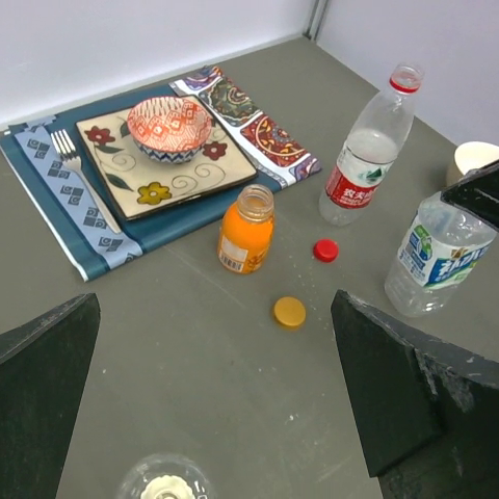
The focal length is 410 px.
Operator: If I put my fingers on the right side of the short orange bottle at x=245, y=233, from the camera's view, are they between the short orange bottle at x=245, y=233 and the blue-white label at x=438, y=265?
Robot: Yes.
Operator: If you subtract the horizontal image position of the short orange bottle at x=245, y=233 from that of the blue-white label at x=438, y=265, measured from the left edge, is the result positive?
Robot: Yes.
